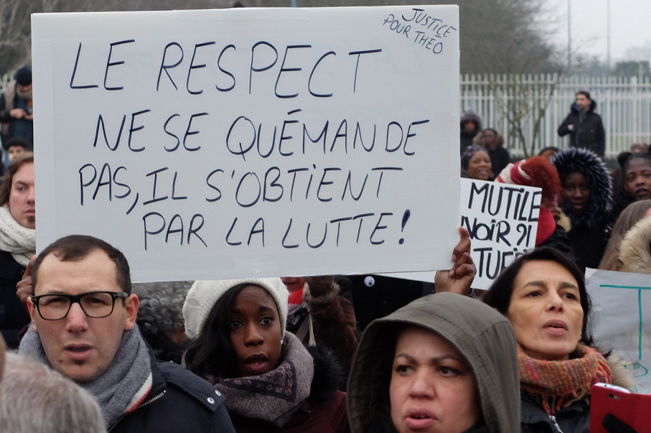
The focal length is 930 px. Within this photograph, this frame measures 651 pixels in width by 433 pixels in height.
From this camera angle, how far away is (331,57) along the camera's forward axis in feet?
10.7

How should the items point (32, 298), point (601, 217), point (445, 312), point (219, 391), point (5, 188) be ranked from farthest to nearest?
point (601, 217)
point (5, 188)
point (219, 391)
point (32, 298)
point (445, 312)

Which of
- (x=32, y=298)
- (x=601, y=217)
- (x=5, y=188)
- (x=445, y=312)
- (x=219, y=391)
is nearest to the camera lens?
(x=445, y=312)

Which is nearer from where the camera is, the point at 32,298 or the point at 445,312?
the point at 445,312

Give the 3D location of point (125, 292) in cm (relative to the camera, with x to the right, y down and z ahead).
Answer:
(-57, 22, 263)

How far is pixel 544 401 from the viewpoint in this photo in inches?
114

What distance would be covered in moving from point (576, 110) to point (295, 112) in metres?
12.3

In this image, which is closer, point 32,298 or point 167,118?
point 32,298

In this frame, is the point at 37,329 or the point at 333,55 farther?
the point at 333,55

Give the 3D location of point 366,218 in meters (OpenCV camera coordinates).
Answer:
(0.14, 0.01, 3.25)

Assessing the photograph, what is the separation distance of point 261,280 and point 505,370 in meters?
1.44

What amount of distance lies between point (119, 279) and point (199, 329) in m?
0.85

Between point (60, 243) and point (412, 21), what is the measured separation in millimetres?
1460

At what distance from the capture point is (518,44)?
27766mm

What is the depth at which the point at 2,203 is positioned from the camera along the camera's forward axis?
4235 mm

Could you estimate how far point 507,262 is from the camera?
4971mm

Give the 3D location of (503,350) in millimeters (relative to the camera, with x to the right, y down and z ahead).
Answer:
(419, 316, 2198)

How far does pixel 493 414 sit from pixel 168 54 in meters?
1.74

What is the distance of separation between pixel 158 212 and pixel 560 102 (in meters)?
17.9

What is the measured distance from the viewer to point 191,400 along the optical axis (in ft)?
8.52

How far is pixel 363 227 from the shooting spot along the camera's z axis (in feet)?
10.7

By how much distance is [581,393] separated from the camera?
2913 millimetres

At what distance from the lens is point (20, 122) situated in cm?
1025
